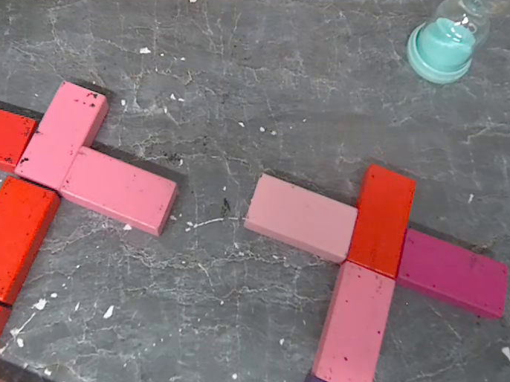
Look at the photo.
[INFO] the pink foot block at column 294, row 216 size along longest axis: 60 millimeters
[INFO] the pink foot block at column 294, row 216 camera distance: 285 millimeters
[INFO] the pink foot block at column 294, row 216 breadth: 31 millimeters
